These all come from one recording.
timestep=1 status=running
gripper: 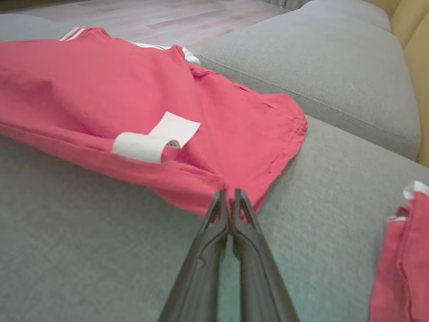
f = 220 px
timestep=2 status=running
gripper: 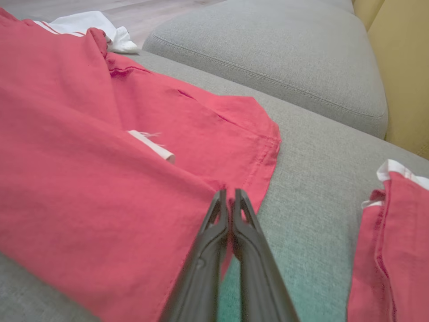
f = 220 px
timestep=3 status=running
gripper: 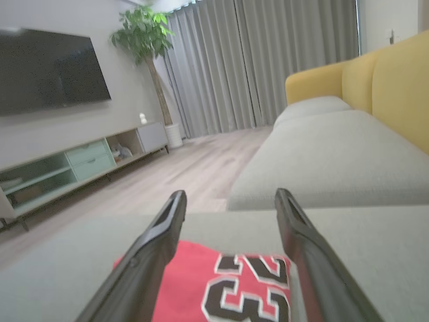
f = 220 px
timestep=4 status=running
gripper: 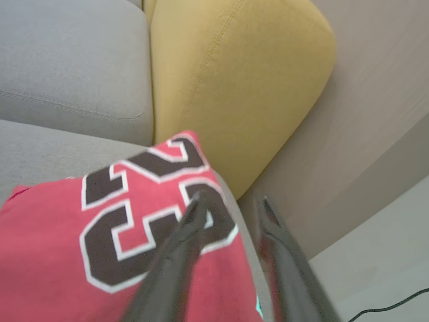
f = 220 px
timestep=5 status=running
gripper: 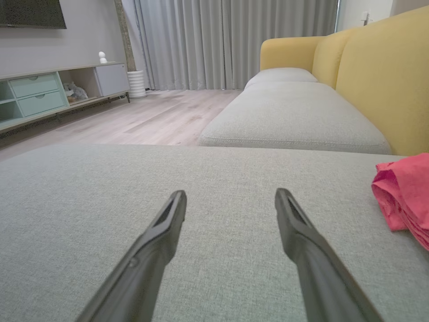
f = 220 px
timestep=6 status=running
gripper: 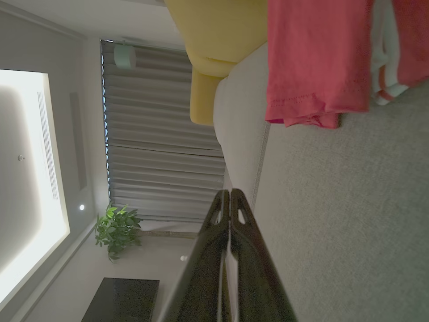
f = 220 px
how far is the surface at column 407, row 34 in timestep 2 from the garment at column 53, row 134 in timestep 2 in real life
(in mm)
821 mm.
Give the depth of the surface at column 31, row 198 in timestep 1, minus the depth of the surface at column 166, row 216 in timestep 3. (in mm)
65 mm.
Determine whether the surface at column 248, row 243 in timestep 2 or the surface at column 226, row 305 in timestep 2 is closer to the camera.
The surface at column 248, row 243 in timestep 2.
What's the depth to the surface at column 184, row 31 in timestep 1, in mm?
1698 mm.
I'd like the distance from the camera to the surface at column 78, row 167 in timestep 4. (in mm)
292 mm.
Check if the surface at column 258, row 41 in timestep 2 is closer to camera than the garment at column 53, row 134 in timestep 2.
Nope.
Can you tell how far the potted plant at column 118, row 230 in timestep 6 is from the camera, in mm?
3312 mm.
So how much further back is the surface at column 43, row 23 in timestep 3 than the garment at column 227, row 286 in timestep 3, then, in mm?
2077 mm.
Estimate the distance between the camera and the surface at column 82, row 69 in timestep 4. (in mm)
512 mm.
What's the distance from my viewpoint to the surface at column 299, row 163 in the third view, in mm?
635 mm.
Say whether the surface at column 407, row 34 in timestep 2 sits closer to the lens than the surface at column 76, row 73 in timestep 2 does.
Nope.
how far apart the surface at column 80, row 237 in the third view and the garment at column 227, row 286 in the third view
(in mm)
445 mm.
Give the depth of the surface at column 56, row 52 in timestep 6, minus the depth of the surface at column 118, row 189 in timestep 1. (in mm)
2654 mm.
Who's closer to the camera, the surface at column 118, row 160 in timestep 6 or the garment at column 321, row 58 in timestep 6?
The garment at column 321, row 58 in timestep 6.
